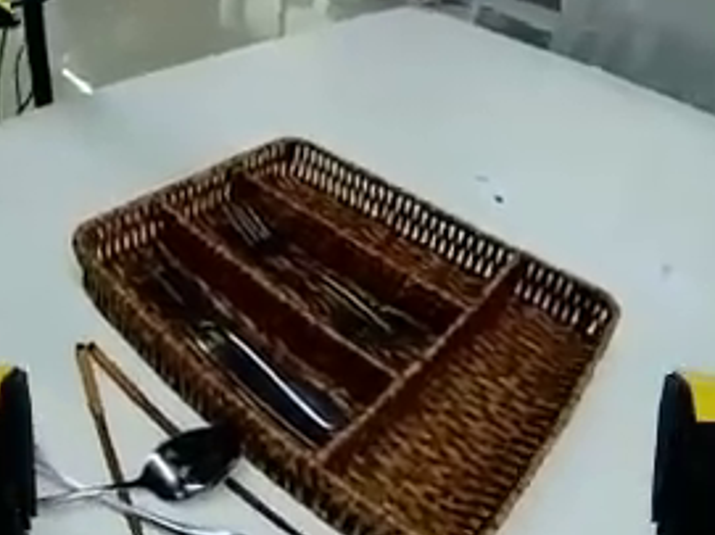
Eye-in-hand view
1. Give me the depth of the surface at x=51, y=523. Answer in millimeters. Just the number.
271
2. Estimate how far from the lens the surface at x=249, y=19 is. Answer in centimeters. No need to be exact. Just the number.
346
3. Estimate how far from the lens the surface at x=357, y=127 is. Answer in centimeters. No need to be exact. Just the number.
68
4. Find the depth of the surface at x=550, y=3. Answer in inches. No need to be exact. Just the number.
74
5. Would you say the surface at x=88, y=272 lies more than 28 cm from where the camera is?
yes
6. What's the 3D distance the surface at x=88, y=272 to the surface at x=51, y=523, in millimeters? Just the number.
193
